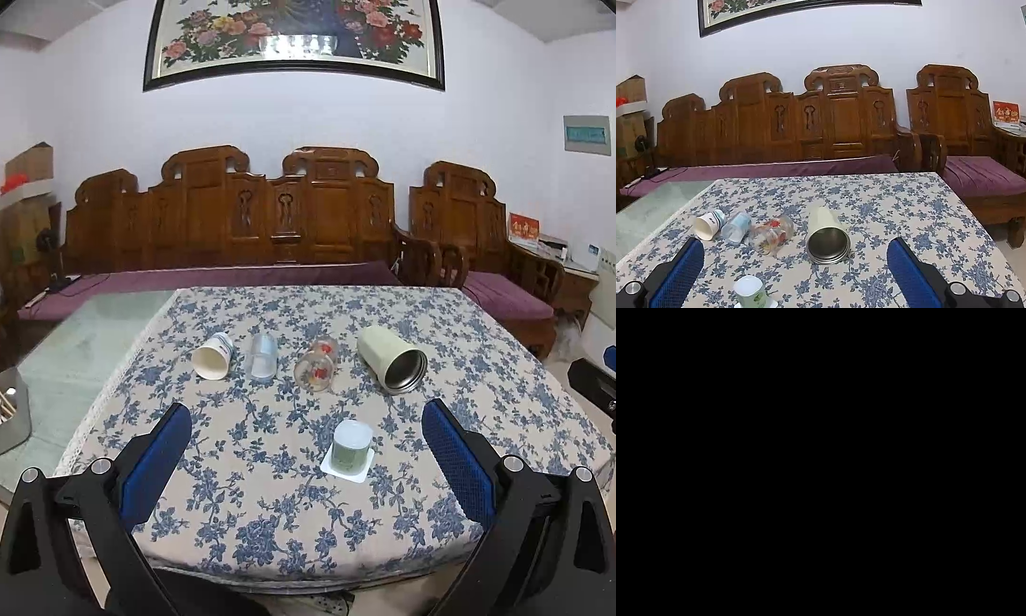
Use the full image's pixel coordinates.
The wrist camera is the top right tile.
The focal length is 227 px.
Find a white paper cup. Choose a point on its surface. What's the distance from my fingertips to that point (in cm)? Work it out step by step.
Where the fingertips would meet: at (797, 240), depth ~ 12.9 cm
White paper cup: at (708, 224), depth ~ 56.6 cm
Ahead = object depth - fingertip depth = 56.6 - 12.9 = 43.7 cm
Right of the fingertips ~ -23.1 cm
Down from the fingertips ~ 8.8 cm
Total distance = sqrt(ahead**2 + right**2 + down**2) = sqrt(43.7**2 + (-23.1)**2 + 8.8**2) = 50.2 cm
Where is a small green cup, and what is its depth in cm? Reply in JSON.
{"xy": [752, 294], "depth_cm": 32.1}
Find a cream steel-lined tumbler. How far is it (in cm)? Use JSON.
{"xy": [828, 236], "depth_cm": 47.9}
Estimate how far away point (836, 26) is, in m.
1.361
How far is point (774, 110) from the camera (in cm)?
162.6
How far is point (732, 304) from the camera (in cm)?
36.7
